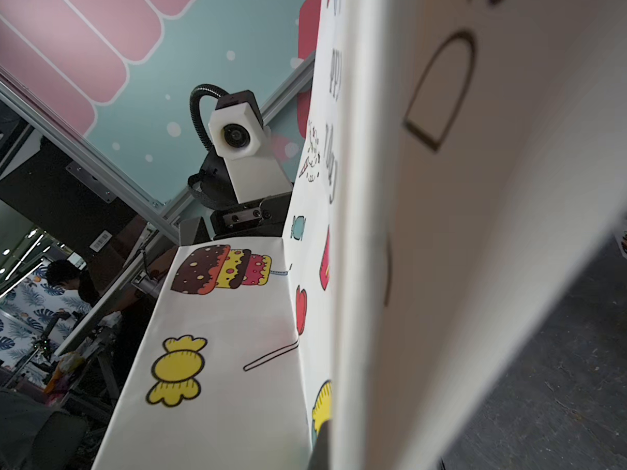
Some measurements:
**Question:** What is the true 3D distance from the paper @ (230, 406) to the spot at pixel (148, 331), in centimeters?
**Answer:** 6.9 cm

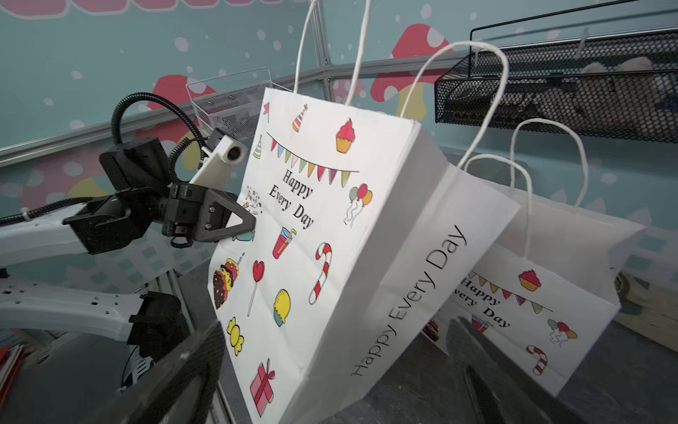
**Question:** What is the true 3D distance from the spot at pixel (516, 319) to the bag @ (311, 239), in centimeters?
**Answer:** 31.5 cm

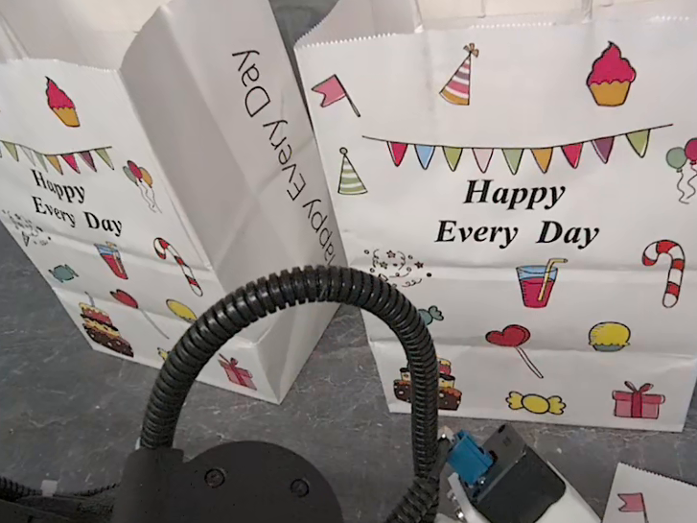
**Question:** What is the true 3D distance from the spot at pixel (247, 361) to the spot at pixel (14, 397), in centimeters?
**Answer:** 24.9 cm

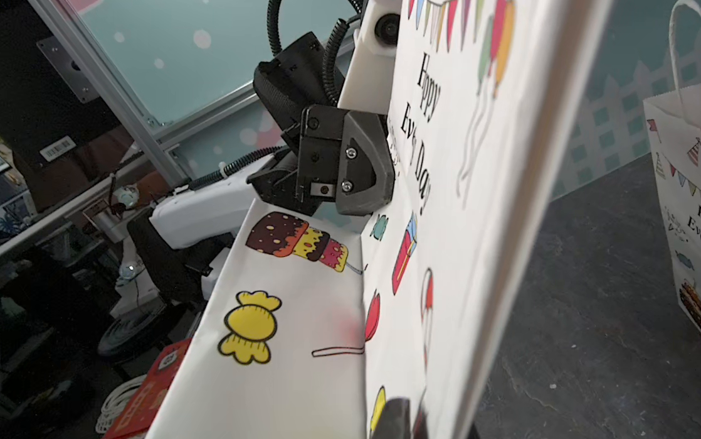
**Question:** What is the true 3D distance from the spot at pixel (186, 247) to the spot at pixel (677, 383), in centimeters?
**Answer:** 59.1 cm

